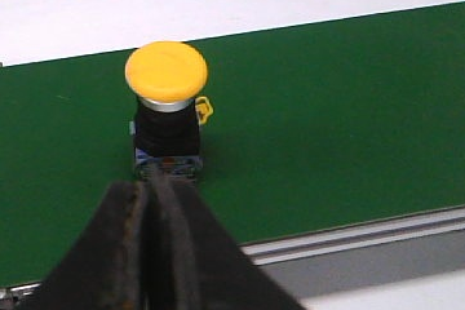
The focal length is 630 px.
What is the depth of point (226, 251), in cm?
8.8
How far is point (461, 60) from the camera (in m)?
0.40
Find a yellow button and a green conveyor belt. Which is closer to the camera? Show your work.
Yellow button: at (164, 70), depth ≈ 29.2 cm
Green conveyor belt: at (385, 115), depth ≈ 36.7 cm
Compare the depths: 29.2 < 36.7
Closer: yellow button
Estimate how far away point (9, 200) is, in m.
0.33
